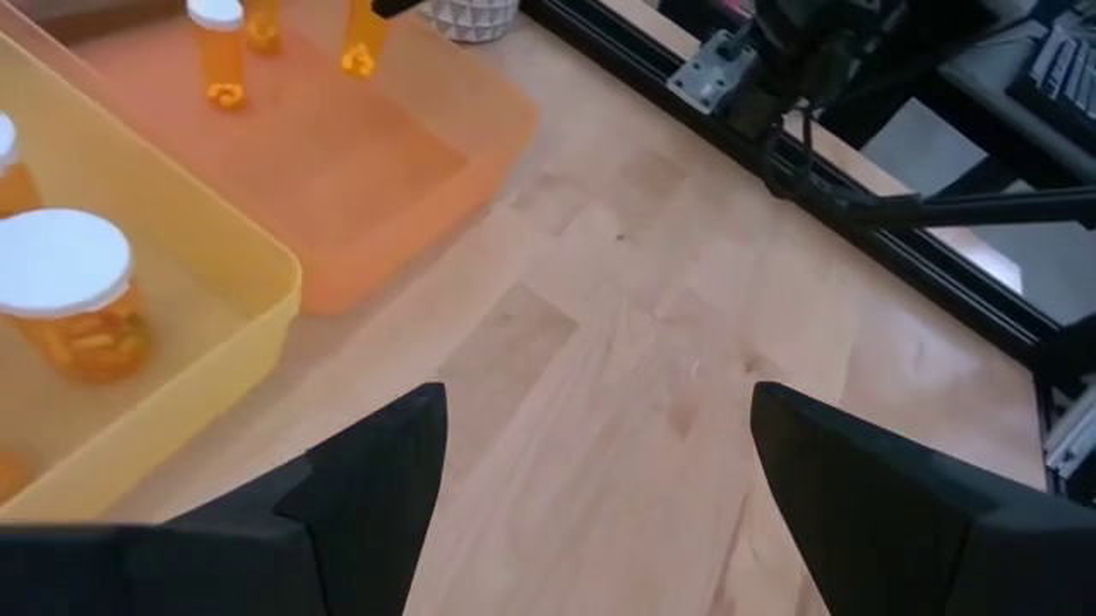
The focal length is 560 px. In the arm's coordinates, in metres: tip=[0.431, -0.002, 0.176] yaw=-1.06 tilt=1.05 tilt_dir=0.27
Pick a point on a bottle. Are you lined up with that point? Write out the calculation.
Bottle: at (71, 293)
Going straight down, the gripper lands at: (421, 586)
Error right in the picture ≈ -0.148 m
Error up in the picture ≈ 0.070 m
Picture right, in the arm's axes = (cos(yaw), sin(yaw)) = (cos(-1.06), sin(-1.06)) = (0.489, -0.872)
Picture up, in the arm's axes = (-sin(yaw), cos(yaw)) = (0.872, 0.489)
Move = error right × picture right + error up × picture up = -0.148 × (0.489, -0.872) + 0.070 × (0.872, 0.489) = (-0.011, 0.163) m
New position = tip + move = (0.431, -0.002) + (-0.011, 0.163) = (0.420, 0.161) m
Length of the move = √((-0.011)² + 0.163²) = 0.163 m
Lined up (within 0.02 m)? 0.163 ≥ 0.02, so no
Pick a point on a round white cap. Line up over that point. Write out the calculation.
Round white cap: at (65, 255)
Going straight down, the gripper lands at: (421, 586)
Error right in the picture ≈ -0.155 m
Error up in the picture ≈ 0.085 m
Picture right, in the arm's axes = (cos(yaw), sin(yaw)) = (cos(-1.06), sin(-1.06)) = (0.489, -0.872)
Picture up, in the arm's axes = (-sin(yaw), cos(yaw)) = (0.872, 0.489)
Move = error right × picture right + error up × picture up = -0.155 × (0.489, -0.872) + 0.085 × (0.872, 0.489) = (-0.002, 0.177) m
New position = tip + move = (0.431, -0.002) + (-0.002, 0.177) = (0.429, 0.175) m
Length of the move = √((-0.002)² + 0.177²) = 0.177 m
Lined up to begin with (within 0.02 m)? 0.177 ≥ 0.02, so no
